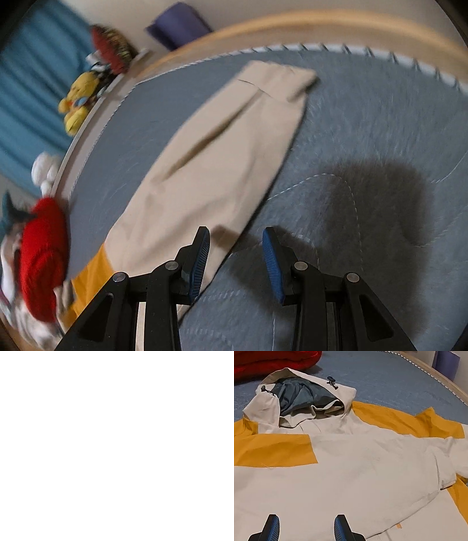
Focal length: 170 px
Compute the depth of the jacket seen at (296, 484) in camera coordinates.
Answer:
Around 245 mm.
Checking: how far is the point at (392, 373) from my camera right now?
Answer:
It's roughly 782 mm from the lens.
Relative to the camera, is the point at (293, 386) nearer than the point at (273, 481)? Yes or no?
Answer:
No.
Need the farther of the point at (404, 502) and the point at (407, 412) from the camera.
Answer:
The point at (407, 412) is deeper.
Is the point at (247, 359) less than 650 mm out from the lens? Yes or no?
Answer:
Yes.
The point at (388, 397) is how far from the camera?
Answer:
Close to 573 mm.
